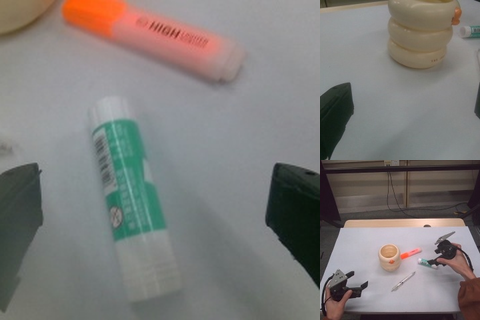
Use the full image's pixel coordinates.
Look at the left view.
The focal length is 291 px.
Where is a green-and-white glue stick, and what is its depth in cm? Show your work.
Location: (128, 200)
Edge pixels: (106, 97), (156, 296)
Size in pixels = sqrt((156 - 106)**2 + (296 - 97)**2) = 205 px
Physical size ~ 9.5 cm
Depth = focal length * physical size / size in pixels = 291 * 9.5 / 205 = 13.5 cm
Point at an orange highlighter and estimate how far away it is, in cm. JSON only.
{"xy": [155, 36], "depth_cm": 17.2}
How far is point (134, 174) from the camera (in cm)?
13.4
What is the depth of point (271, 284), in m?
0.135
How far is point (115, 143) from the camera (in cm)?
14.0
